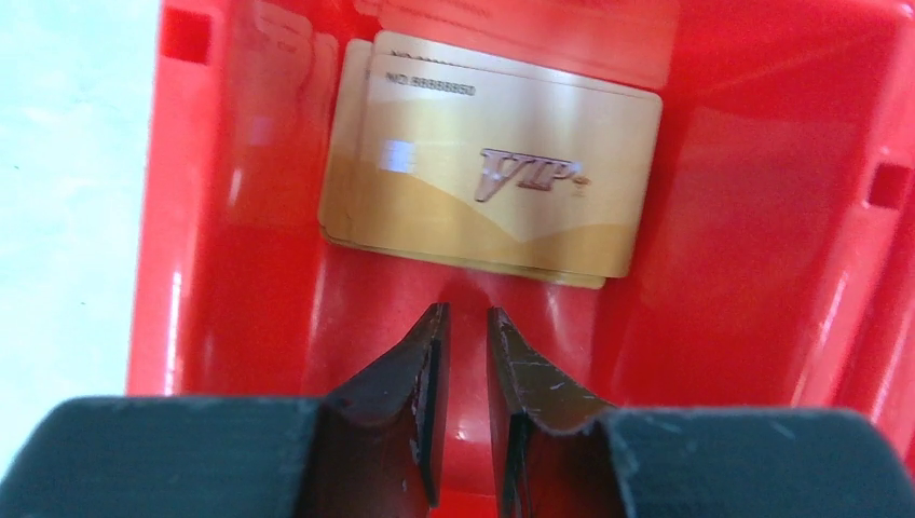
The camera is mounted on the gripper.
At its longest, the gold card @ (500,180) measures roughly 8 cm.
